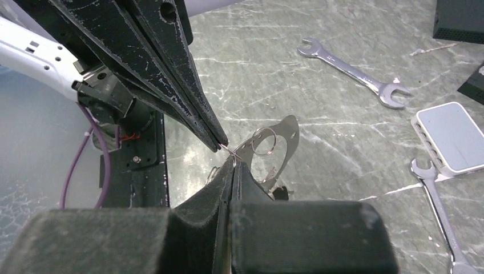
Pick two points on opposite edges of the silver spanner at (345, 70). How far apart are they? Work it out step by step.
Actual size: about 18.5 cm
Edges: (303, 48), (391, 95)
Size in the image = sqrt((391 - 303)^2 + (95 - 48)^2) = 100 px
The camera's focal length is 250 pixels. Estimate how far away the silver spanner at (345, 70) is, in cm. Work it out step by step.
Depth = focal length * actual size / size in the image = 250 * 18.5 / 100 = 46.2 cm
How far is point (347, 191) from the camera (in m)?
0.37
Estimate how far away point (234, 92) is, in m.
0.48
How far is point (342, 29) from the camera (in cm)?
50.4
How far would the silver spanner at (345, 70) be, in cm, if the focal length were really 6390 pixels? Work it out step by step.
Depth = focal length * actual size / size in the image = 6390 * 18.5 / 100 = 1182.2 cm
